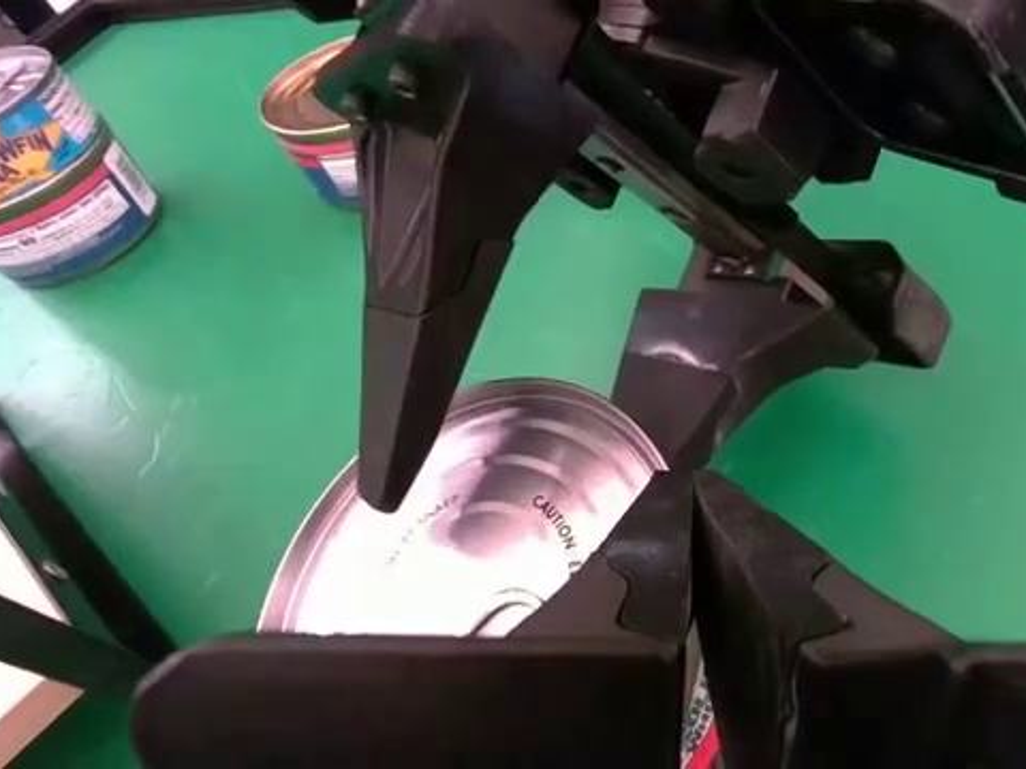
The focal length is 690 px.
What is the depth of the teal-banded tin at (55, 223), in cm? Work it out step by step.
True size ≈ 4.1 cm
Edges: (34, 188), (85, 272)
Size in the image = √((85 - 34)² + (272 - 188)²) = 98 px
Distance from the camera = focal length × true size / size in the image = 690 × 4.1 / 98 = 28.9 cm
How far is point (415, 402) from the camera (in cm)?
11.7
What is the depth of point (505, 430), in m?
0.14
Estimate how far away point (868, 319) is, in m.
0.17
